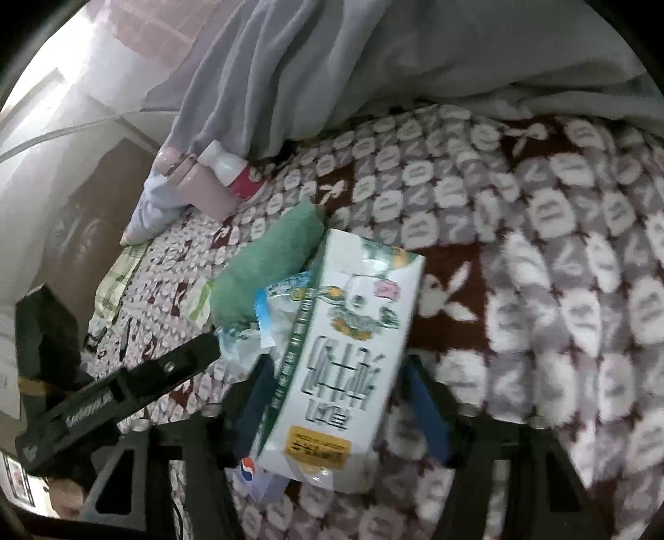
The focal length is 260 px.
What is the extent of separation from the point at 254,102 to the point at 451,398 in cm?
28.8

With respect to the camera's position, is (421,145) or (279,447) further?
(421,145)

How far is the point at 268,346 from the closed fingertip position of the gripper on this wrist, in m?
0.04

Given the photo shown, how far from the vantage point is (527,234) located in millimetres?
94

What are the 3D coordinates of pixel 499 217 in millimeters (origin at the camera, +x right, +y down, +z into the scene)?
(82, -39, 105)

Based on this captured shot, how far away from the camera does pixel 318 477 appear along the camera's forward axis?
9.2 centimetres

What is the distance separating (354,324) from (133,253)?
1.43m

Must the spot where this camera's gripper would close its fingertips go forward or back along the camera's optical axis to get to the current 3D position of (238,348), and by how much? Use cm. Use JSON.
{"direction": "forward", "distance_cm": 2.7}

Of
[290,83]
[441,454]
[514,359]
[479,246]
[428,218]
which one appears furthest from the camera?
[290,83]

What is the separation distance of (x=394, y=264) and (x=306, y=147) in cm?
25.5

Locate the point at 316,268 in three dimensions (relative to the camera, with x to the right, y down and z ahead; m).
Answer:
(-0.008, -0.012, 0.112)

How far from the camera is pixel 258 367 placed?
10.4 centimetres

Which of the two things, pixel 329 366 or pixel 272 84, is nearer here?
pixel 329 366

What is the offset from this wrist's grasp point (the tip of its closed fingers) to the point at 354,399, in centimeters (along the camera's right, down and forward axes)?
(0.7, 0.6, -3.0)

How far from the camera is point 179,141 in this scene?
1.045ft

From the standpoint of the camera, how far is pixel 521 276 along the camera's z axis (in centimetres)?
8.8

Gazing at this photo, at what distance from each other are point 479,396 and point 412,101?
26.1 cm

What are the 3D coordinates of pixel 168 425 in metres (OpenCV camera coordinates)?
(-0.056, 0.044, 0.065)

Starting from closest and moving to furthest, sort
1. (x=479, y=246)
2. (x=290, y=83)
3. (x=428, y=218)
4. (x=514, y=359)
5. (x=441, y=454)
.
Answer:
(x=441, y=454) → (x=514, y=359) → (x=479, y=246) → (x=428, y=218) → (x=290, y=83)

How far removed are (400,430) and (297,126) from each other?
11.38 inches

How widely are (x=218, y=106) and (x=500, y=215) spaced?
321 millimetres

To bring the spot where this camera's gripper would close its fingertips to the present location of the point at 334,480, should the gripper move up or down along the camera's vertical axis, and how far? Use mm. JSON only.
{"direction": "down", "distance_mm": 46}

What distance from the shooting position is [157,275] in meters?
0.55

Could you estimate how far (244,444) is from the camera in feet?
0.23

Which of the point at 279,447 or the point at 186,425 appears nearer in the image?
the point at 186,425

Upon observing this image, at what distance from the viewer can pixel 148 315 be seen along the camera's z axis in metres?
0.47

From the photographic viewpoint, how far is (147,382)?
98 millimetres
